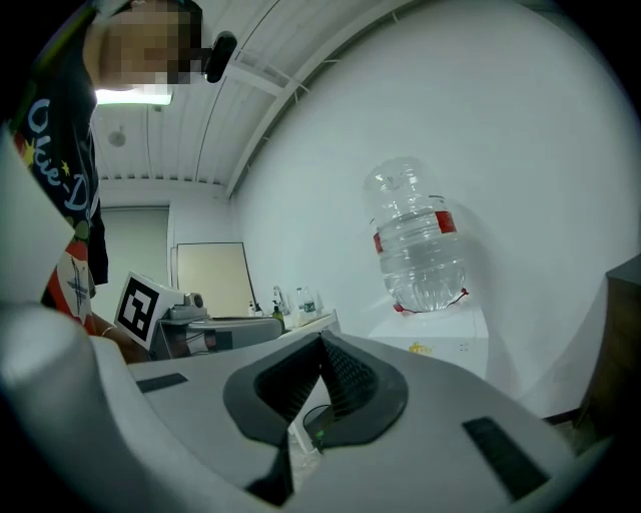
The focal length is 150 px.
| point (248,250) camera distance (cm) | 174.5 |
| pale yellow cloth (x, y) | not visible |
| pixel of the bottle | (419,244) |
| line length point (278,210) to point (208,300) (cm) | 126.6 |
